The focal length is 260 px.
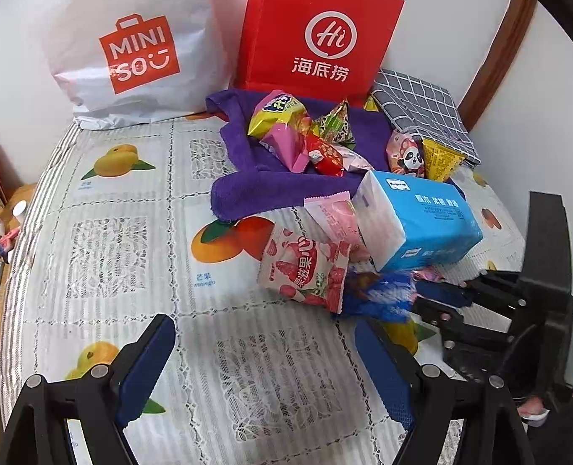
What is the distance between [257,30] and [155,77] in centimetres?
15.4

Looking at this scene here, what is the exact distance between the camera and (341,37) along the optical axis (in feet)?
1.011

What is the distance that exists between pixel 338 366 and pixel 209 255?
139 mm

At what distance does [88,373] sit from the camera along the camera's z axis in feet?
0.180

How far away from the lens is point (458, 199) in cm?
27.1

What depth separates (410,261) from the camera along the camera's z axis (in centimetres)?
24.2

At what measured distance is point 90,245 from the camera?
0.181m

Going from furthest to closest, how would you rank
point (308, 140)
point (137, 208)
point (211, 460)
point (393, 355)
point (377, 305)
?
point (308, 140) > point (137, 208) > point (377, 305) > point (211, 460) > point (393, 355)

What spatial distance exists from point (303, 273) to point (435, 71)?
0.682 m

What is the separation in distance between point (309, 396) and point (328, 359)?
0.033 metres

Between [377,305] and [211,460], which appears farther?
[377,305]

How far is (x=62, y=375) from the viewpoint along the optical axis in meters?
0.110

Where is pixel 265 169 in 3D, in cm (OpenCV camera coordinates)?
(-1.9, -5.9, 23.7)

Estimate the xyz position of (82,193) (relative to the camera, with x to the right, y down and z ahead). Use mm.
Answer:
(-214, -45, 208)

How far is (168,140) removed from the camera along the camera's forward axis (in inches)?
11.42

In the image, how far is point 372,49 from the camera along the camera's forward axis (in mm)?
335

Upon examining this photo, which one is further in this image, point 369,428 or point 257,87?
point 257,87

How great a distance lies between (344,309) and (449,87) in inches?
29.43

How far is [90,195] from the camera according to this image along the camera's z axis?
0.210m

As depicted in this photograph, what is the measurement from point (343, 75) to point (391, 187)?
256 millimetres

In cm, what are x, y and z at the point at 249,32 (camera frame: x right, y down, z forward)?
(-4.7, -30.6, 30.2)

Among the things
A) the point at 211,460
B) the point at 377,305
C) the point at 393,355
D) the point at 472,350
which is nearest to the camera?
the point at 393,355

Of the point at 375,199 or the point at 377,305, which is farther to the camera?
the point at 375,199
